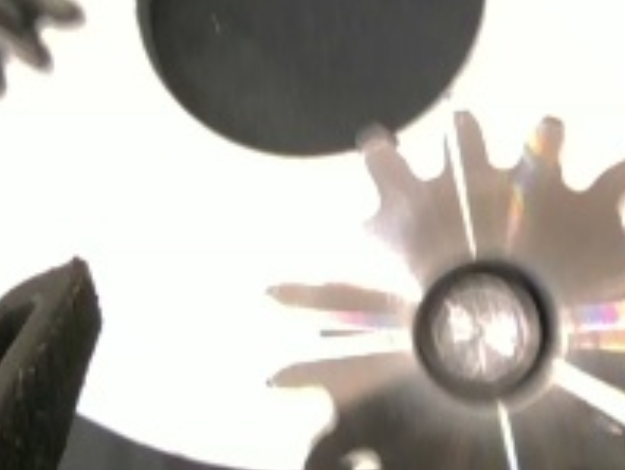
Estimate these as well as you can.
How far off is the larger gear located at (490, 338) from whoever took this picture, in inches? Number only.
4.3

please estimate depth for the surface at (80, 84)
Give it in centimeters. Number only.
15.2

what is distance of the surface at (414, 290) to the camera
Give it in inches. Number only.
4.3

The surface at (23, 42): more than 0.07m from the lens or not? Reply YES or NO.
YES

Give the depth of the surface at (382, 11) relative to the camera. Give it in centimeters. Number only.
15.6

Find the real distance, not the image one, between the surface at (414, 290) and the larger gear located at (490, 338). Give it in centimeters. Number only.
1.0

